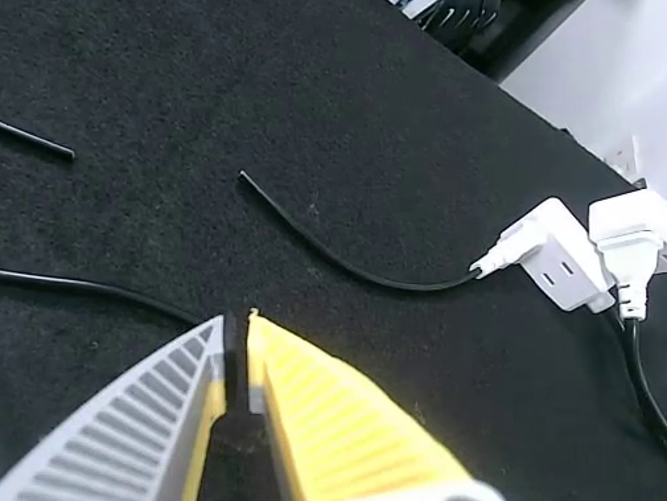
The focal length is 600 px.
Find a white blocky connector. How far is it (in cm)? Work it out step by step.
Position in the image: (547, 241)
Edge pixels: (509, 228), (577, 305)
Span in the image = sqrt((577 - 509)^2 + (305 - 228)^2) = 103 px
Real span: about 4.8 cm
Distance from the camera = focal length * real span / span in the image = 600 * 4.8 / 103 = 28.0 cm
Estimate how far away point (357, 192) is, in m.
0.27
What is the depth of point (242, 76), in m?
0.28
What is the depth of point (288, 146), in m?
0.27
